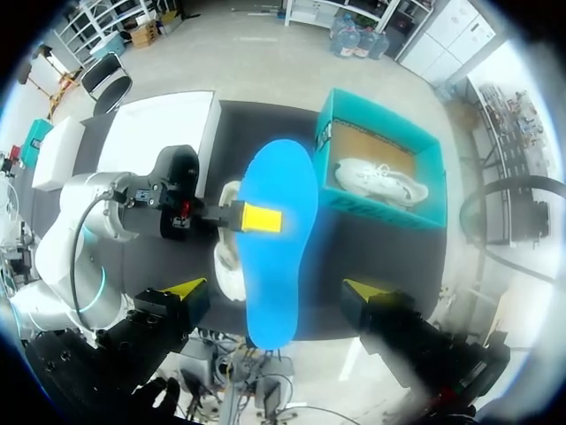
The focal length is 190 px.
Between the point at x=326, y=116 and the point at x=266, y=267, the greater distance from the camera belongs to the point at x=326, y=116.
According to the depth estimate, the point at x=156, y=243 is 46 centimetres from the camera.
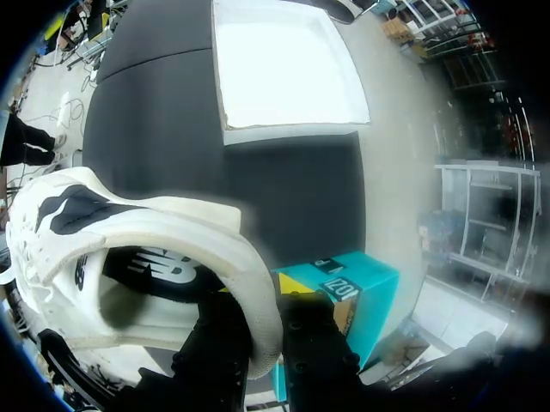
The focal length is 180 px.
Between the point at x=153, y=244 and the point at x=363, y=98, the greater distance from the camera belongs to the point at x=363, y=98.
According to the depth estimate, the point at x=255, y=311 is 7 centimetres from the camera.
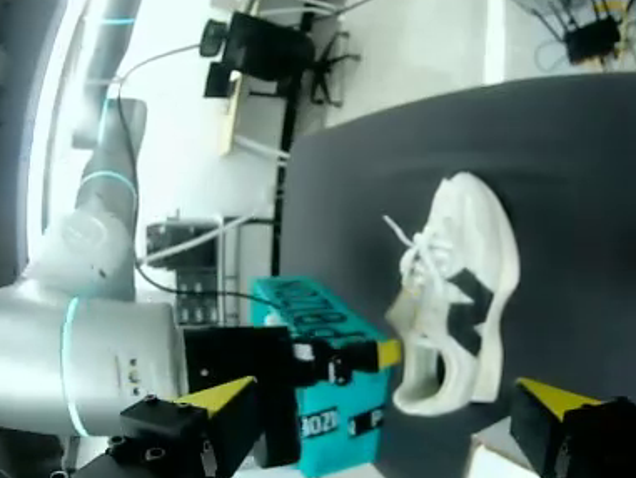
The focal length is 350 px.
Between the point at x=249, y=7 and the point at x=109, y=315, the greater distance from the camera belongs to the point at x=249, y=7.
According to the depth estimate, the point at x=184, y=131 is 298 centimetres from the camera.
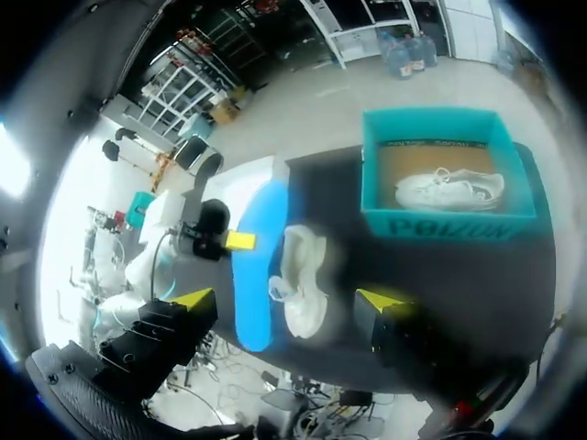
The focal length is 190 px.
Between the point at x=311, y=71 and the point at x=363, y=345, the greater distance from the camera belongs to the point at x=311, y=71.
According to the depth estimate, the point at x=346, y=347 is 39 centimetres from the camera.
